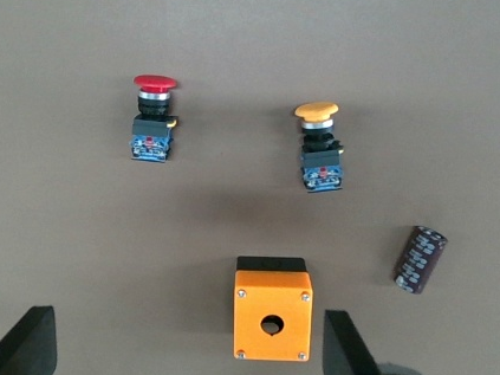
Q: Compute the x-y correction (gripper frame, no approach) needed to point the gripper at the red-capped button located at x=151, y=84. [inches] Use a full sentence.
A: The sideways and vertical offset from the gripper's axis to the red-capped button located at x=151, y=84 is 2.0 inches left and 3.7 inches up.
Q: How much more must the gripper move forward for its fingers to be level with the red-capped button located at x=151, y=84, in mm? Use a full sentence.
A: Ignoring sideways offset, the red-capped button located at x=151, y=84 is ahead of the fingertips along the approach axis by 259 millimetres.
